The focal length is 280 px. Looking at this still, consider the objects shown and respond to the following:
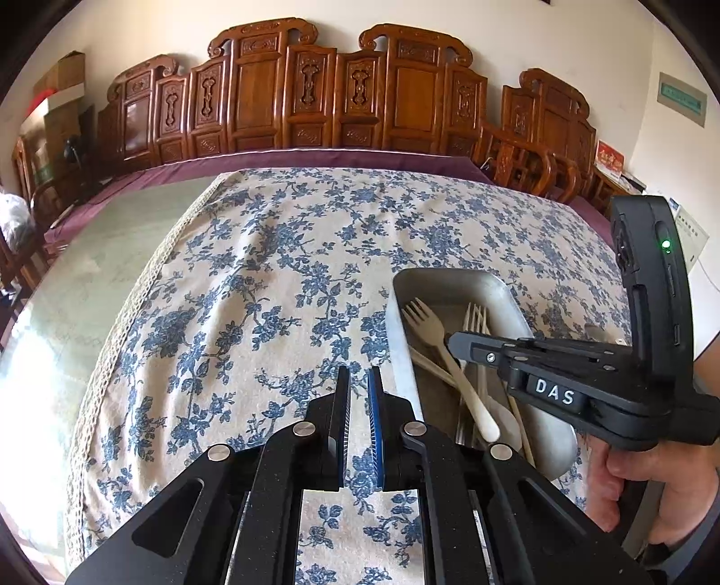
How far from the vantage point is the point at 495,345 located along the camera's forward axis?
6.02 inches

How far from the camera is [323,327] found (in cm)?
27.1

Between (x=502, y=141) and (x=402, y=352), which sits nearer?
(x=402, y=352)

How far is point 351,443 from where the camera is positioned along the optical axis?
0.642 feet

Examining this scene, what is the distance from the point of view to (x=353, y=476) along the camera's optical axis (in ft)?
0.582

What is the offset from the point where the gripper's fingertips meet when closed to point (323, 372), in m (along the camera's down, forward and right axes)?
(0.023, 0.107, -0.032)

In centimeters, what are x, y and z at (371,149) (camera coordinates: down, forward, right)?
(-70.0, 109.1, 5.4)

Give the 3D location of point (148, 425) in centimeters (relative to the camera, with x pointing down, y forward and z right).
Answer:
(10.6, 17.5, -18.8)

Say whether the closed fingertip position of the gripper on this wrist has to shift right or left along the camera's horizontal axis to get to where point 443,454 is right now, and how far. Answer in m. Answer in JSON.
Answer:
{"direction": "right", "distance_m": 0.024}

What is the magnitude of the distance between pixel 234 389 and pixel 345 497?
0.422 ft

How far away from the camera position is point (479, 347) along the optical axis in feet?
0.524

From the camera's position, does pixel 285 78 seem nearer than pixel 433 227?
No

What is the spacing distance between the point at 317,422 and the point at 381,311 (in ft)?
0.689

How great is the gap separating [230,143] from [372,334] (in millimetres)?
1242

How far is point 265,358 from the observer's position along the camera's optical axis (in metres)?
0.240

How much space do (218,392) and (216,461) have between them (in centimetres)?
17.4

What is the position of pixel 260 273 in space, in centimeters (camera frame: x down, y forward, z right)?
(-3.9, 31.2, -11.7)

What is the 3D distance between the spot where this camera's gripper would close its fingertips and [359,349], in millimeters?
126

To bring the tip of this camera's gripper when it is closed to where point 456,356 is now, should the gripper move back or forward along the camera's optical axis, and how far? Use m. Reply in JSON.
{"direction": "forward", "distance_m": 0.051}

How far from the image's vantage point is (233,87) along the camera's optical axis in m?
0.865

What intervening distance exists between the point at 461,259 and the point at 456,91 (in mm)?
1120

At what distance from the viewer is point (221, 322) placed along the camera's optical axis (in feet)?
0.846

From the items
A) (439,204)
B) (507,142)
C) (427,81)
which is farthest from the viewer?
(427,81)

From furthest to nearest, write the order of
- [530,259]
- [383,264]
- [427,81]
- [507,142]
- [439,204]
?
1. [427,81]
2. [507,142]
3. [439,204]
4. [530,259]
5. [383,264]

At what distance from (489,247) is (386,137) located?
0.938m

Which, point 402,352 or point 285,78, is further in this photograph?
point 285,78

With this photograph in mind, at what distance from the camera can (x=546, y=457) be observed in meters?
0.171
